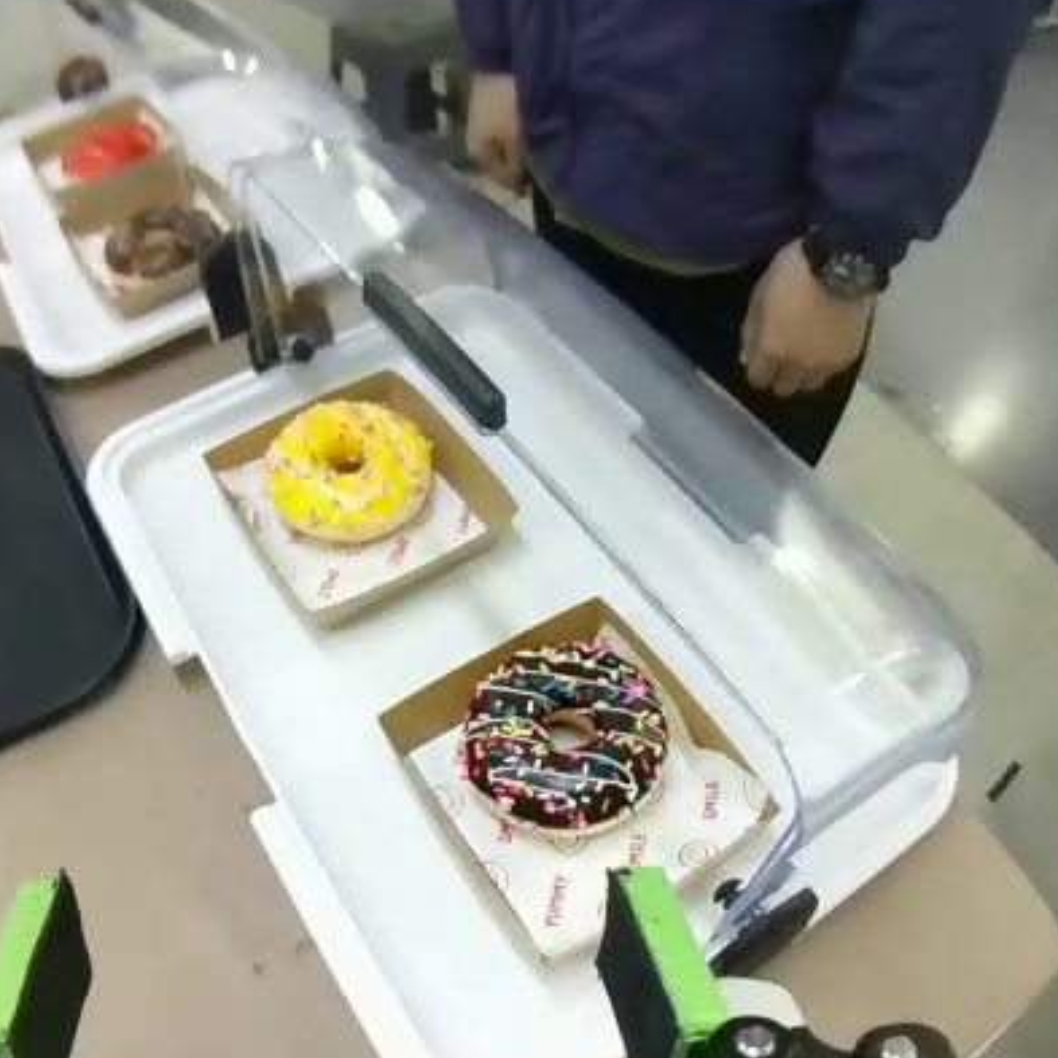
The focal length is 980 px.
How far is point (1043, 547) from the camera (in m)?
1.502
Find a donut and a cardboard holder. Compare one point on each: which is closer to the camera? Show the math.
Donut: at (585, 787), depth ≈ 41.1 cm
Cardboard holder: at (383, 389), depth ≈ 59.4 cm
Depths: 41.1 < 59.4
Closer: donut
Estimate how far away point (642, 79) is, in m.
0.590
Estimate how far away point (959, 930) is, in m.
0.393
